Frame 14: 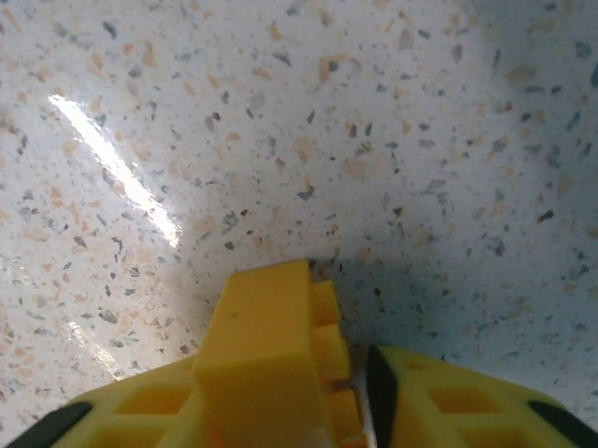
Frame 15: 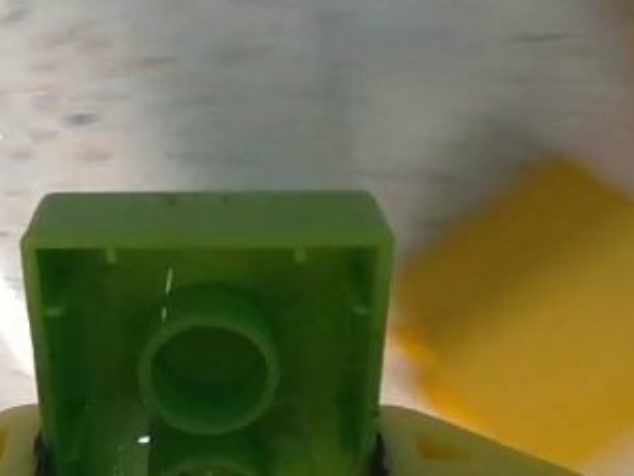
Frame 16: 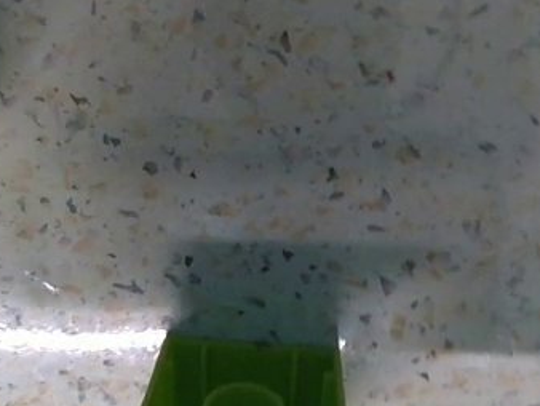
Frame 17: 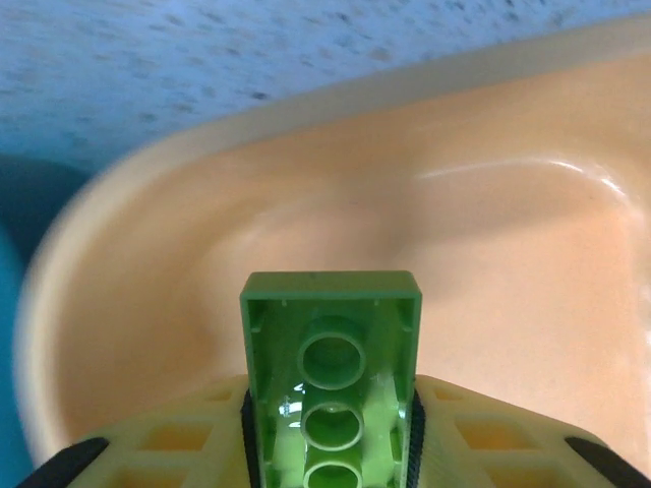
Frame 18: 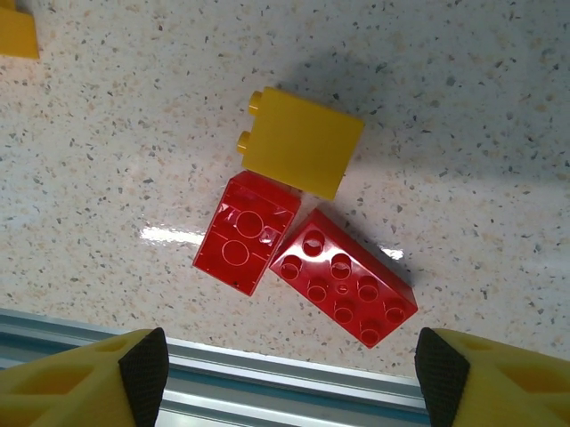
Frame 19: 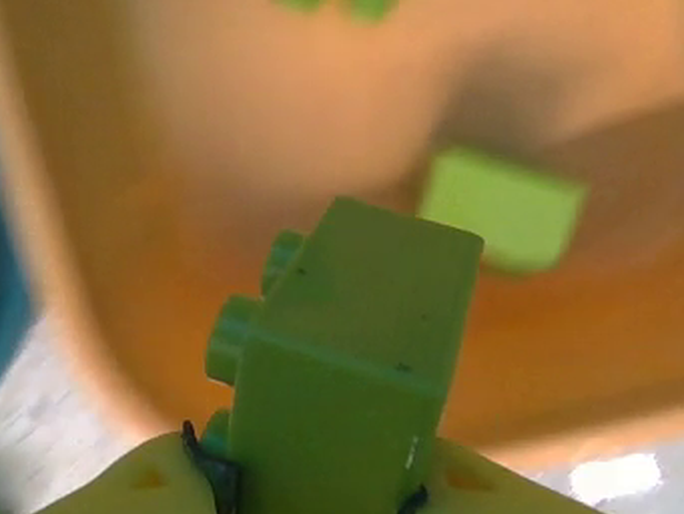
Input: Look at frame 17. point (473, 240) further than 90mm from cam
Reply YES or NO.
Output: YES
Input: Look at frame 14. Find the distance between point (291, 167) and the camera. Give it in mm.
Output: 76mm
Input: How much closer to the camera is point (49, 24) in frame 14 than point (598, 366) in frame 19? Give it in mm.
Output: 99mm
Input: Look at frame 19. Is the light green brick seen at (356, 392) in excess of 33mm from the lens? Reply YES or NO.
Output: YES
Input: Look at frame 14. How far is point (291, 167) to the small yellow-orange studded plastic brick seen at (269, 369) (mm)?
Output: 40mm
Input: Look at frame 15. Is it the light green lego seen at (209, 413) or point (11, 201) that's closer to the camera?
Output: the light green lego seen at (209, 413)
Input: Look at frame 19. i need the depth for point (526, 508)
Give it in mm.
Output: 75mm
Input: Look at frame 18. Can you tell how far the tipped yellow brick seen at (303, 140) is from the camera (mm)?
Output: 128mm
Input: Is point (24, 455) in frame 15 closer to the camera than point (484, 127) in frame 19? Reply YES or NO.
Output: YES
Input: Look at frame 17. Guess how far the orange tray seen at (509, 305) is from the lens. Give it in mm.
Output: 125mm
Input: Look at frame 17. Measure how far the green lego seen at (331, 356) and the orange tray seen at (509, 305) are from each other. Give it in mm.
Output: 73mm
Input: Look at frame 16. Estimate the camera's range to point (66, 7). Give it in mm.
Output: 94mm
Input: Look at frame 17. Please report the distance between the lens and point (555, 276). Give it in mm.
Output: 122mm
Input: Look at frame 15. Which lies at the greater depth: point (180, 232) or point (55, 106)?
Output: point (55, 106)
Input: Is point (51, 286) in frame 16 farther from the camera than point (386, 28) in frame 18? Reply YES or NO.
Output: NO
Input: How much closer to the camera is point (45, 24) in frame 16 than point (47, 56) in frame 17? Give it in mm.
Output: 43mm
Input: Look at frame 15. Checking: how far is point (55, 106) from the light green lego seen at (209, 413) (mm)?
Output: 75mm
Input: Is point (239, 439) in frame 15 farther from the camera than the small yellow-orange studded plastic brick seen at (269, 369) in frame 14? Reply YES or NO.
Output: YES
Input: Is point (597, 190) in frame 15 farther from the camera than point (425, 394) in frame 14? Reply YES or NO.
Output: YES
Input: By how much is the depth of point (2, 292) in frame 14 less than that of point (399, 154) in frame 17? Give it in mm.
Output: 23mm
